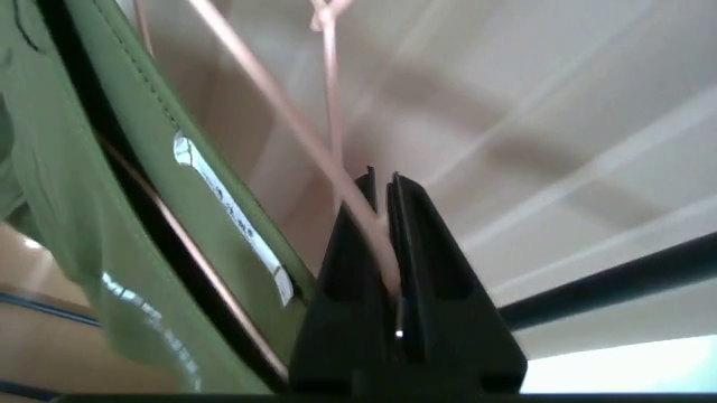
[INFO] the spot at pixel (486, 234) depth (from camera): 0.695 meters
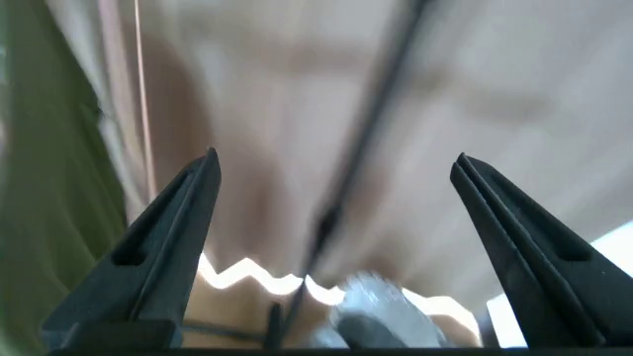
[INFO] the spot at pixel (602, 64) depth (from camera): 0.519 meters
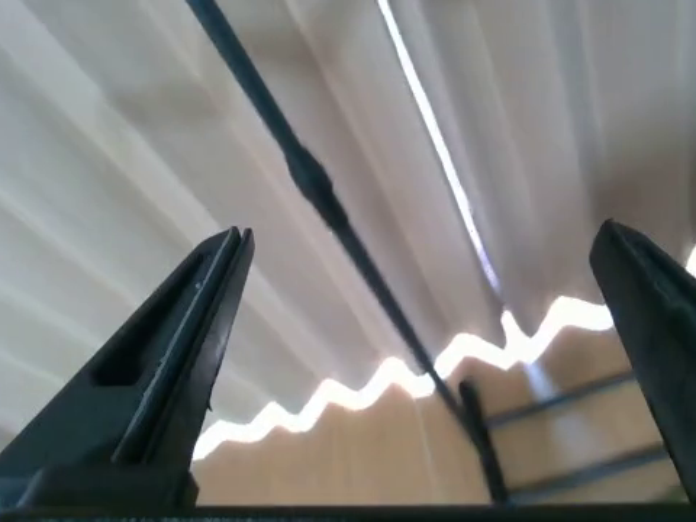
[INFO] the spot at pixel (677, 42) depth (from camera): 0.584 meters
